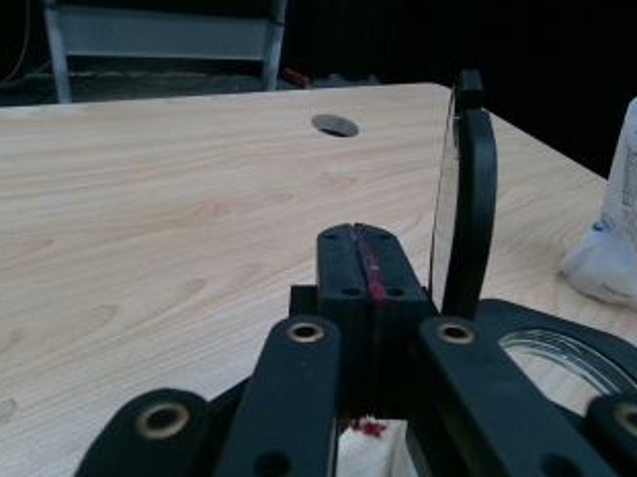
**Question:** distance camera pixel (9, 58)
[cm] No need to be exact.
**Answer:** 140 centimeters

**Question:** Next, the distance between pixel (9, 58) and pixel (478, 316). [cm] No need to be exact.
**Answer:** 173 centimeters

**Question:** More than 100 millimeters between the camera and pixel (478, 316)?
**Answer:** yes

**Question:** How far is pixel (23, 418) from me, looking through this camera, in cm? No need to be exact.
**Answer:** 18 centimeters

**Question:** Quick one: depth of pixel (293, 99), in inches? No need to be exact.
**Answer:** 19 inches

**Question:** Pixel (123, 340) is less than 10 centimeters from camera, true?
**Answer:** no

